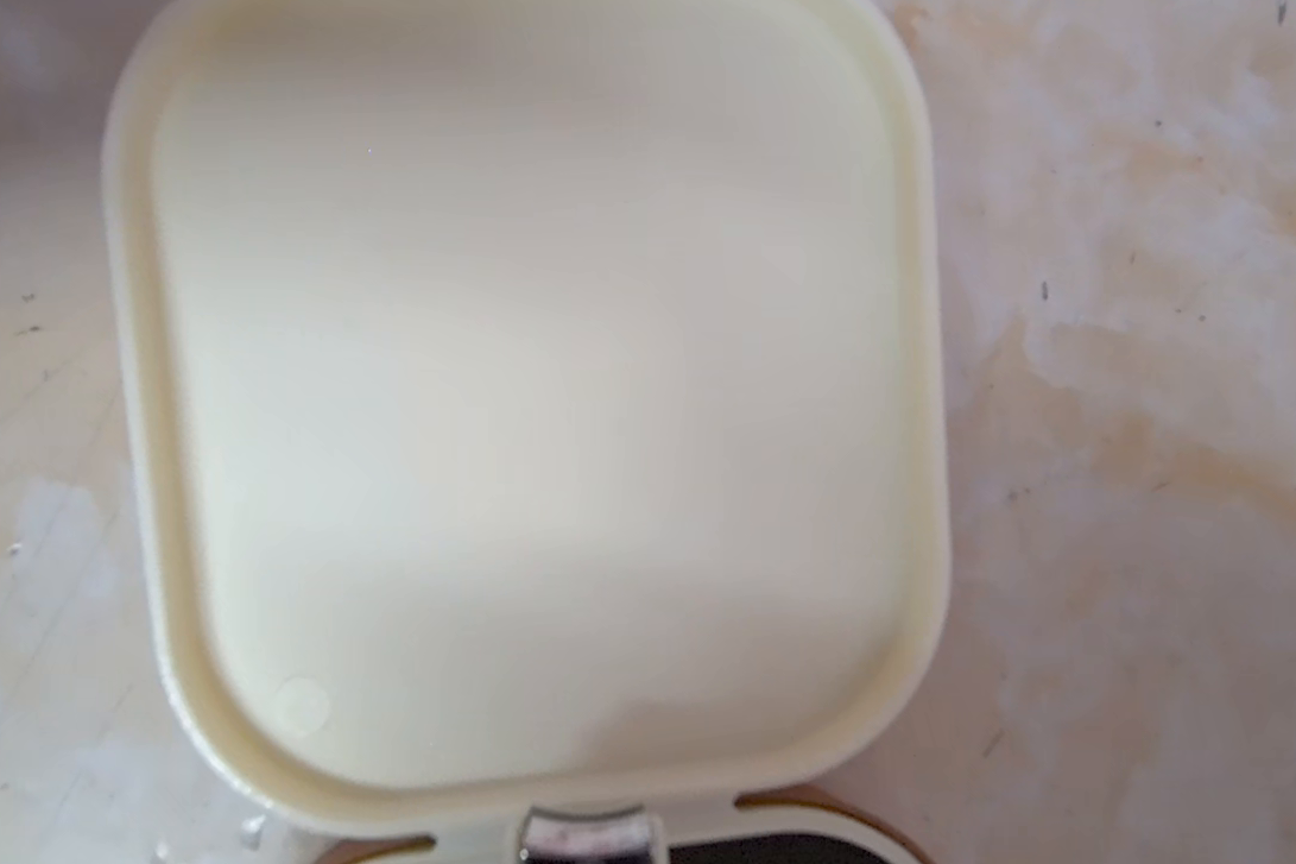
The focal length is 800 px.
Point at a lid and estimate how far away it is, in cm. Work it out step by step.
Pixel: (519, 188)
Edge pixels: (123, 356), (933, 266)
Size in pixels = √((933 − 123)² + (356 − 266)²) = 815 px
Physical size ≈ 13.8 cm
Depth = focal length × physical size ÷ size in pixels = 800 × 13.8 ÷ 815 = 13.5 cm
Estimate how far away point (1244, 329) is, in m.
0.15
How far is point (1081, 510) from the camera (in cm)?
14.5
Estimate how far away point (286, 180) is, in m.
0.13
